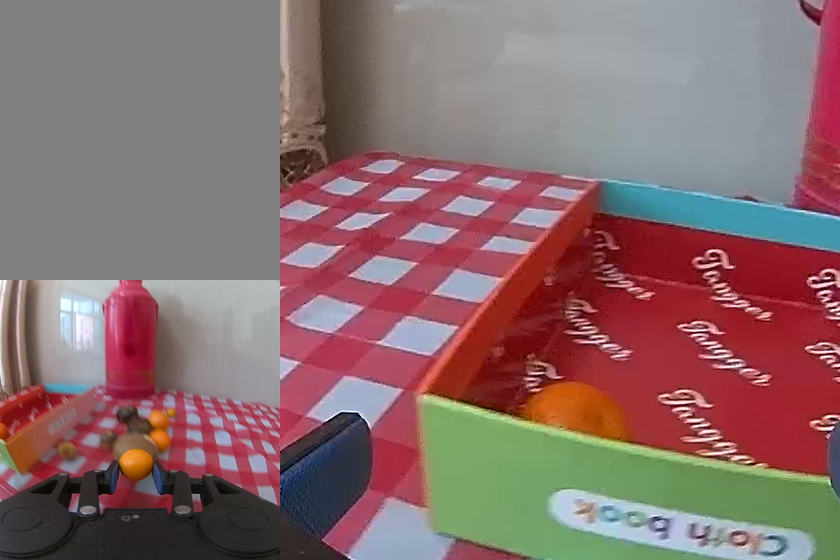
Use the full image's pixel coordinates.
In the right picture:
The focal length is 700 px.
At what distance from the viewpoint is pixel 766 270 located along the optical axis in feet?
1.30

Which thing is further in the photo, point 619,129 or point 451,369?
point 619,129

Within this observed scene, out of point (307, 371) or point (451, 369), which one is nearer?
point (451, 369)

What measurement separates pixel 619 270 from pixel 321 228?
8.35 inches

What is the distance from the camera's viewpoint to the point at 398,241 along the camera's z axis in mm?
456

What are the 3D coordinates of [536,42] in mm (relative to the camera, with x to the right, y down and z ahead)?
(-23, -219, 620)

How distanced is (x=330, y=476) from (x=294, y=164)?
59.5 cm

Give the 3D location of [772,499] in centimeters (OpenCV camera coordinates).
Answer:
(5.7, 6.1, 17.9)

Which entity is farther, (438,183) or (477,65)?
(477,65)

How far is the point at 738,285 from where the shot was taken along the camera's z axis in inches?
15.89

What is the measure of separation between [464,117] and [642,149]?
0.18 metres

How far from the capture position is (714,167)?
24.30 inches

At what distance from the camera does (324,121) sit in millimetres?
712

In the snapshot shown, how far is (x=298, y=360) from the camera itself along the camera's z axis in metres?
0.32

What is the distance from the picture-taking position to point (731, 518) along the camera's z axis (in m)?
0.18

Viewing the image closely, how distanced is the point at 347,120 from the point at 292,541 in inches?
26.97

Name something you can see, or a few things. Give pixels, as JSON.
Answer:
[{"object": "orange", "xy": [578, 412]}]

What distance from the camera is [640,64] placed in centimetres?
60.2
